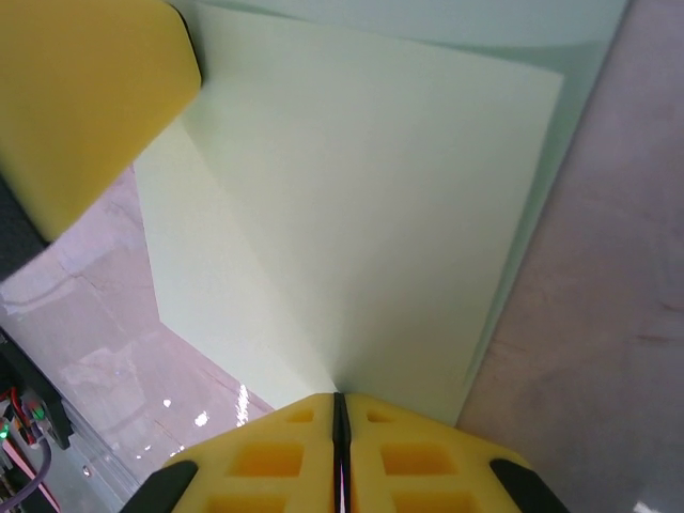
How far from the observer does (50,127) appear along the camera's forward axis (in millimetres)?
53

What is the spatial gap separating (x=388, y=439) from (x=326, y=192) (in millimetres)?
42

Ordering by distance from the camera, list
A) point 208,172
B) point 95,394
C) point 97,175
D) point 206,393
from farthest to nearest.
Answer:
point 95,394, point 206,393, point 208,172, point 97,175

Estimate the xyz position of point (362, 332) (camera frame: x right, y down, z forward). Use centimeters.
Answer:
(0.5, 1.4, 8.0)

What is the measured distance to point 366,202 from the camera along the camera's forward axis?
0.067 metres

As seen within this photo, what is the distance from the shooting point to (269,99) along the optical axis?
0.233ft

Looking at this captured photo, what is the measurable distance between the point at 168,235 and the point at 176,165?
23 millimetres

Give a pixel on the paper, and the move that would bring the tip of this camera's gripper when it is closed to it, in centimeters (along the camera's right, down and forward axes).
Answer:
(363, 214), offset (0.3, -4.2, -2.4)

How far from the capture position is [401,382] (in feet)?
0.260

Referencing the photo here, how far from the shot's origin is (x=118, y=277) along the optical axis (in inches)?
5.71

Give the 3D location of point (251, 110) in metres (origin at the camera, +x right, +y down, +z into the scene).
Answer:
(-0.015, -0.026, 0.075)

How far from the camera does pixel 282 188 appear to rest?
78 mm

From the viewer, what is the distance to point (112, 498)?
338 millimetres

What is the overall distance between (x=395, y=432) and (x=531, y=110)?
0.054m

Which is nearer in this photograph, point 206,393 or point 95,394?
point 206,393

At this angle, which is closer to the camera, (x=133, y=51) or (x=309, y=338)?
(x=133, y=51)

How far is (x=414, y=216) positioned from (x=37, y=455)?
19.87 inches

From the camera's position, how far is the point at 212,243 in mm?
100
